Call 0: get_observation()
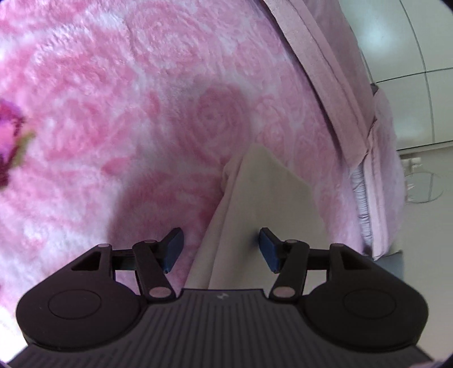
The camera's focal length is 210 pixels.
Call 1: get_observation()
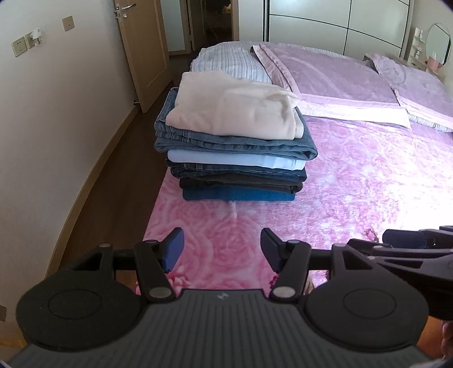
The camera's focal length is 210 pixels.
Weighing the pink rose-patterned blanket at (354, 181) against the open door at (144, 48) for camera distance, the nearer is the pink rose-patterned blanket.
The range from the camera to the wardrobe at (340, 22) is 147.3cm.
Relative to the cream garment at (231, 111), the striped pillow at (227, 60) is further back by 44.4cm.
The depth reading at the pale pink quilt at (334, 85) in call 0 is 41.5cm.
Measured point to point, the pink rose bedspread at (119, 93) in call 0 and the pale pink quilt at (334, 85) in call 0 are 47.4cm apart.
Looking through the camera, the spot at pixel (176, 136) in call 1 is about 38.5cm away.
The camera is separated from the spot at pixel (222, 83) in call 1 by 41.1cm.
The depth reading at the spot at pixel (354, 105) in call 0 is 44.5cm.
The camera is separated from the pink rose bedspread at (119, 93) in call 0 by 13.4cm.
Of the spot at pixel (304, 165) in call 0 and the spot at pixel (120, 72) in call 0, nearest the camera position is the spot at pixel (120, 72) in call 0.
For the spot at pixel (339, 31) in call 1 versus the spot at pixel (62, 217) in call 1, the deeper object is the spot at pixel (339, 31) in call 1.
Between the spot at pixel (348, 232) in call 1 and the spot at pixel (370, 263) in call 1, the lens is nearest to the spot at pixel (370, 263) in call 1.
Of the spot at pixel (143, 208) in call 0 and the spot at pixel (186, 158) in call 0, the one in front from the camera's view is the spot at pixel (143, 208) in call 0.
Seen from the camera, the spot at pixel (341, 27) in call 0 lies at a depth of 35.4cm.
